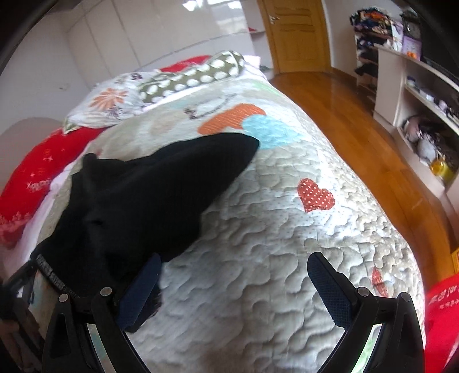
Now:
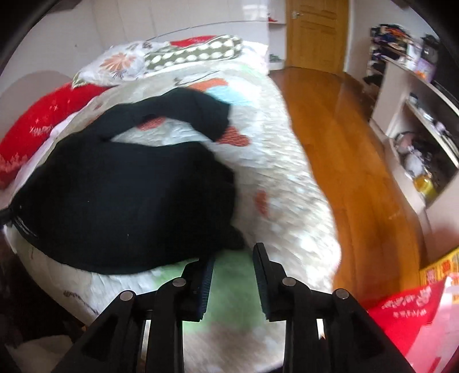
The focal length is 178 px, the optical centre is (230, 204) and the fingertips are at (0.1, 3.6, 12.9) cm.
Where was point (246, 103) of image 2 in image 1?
[298, 136]
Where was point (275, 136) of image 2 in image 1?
[346, 178]
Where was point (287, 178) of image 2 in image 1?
[380, 235]
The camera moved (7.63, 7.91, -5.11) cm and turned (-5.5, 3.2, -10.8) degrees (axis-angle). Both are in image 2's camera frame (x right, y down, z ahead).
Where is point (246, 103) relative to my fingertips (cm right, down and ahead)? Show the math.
Same point in image 1: (298, 136)
Lens distortion: too large to triangulate
Estimated depth ~ 28.0 cm
Right of the camera ~ 2.8 cm
Down from the camera ~ -18.0 cm
Offset = (right, down, depth) - fingertips = (2.8, -18.0, 28.0) - (0.1, 3.6, 12.9) = (2.7, -21.6, 15.1) cm
Between the fingers? no
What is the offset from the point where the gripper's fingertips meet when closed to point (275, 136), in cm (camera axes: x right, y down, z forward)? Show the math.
Same point in image 1: (346, 178)
Lens distortion: too large to triangulate
Estimated depth ~ 25.4 cm
Right of the camera ~ 7.0 cm
Down from the camera ~ -10.4 cm
Offset = (right, down, depth) - fingertips = (7.0, -10.4, 25.4) - (0.1, 3.6, 12.9) = (6.9, -14.0, 12.5) cm
Between the fingers? no
